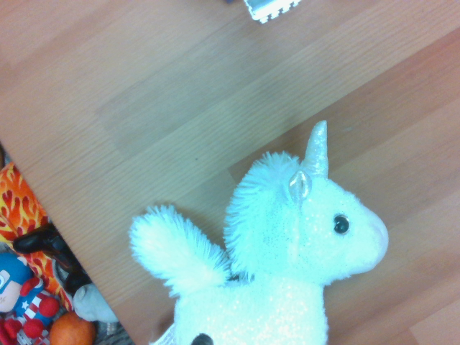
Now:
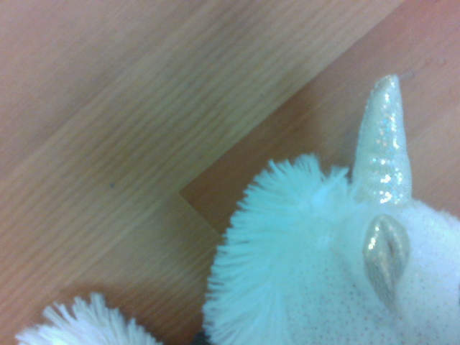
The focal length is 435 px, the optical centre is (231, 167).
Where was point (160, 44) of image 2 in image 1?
[231, 96]
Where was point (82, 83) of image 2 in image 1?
[193, 108]
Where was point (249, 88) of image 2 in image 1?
[269, 122]
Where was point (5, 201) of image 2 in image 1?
[146, 157]
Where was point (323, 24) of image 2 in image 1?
[309, 97]
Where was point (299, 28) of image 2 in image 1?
[297, 98]
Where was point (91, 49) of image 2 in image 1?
[200, 94]
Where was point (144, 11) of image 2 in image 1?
[227, 81]
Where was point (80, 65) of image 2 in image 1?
[193, 100]
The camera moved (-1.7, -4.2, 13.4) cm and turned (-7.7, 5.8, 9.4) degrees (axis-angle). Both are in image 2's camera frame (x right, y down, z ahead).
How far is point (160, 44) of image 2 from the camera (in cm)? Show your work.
Same point in image 1: (231, 96)
Lens distortion: small
Without the rotation = (231, 96) rotated by (7.7, -5.8, -9.4) degrees = (169, 38)
Disparity in x = 169 - 160 = 9 px, too small to triangulate
Depth ≈ 12.6 cm
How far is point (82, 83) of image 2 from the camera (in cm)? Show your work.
Same point in image 1: (193, 108)
Lens distortion: small
Without the rotation = (193, 108) rotated by (7.7, -5.8, -9.4) degrees = (132, 57)
Disparity in x = 132 - 82 = 50 px
Pixels from centre = 132 - 231 = -99 px
Depth = (focal length * move right - pixels from centre * move ahead) / disparity = (435 * (-1.7) - (-99) * 13.4) / 50 = (-739.5 - (-1326.6)) / 50 = 587.1 / 50 = 11.7 cm
